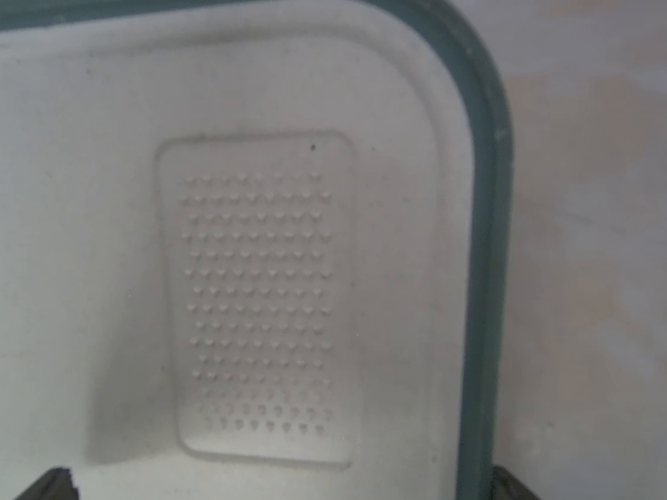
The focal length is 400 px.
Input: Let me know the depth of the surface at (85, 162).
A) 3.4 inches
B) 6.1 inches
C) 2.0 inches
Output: A
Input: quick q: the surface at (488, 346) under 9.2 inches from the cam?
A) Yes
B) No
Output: A
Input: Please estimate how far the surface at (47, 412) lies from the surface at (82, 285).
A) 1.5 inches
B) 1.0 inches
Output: A
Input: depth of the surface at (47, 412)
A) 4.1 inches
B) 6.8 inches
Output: A
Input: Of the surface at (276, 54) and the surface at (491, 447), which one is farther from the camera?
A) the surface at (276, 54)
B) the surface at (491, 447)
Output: B
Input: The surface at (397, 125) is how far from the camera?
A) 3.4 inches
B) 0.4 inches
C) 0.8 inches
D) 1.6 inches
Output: A
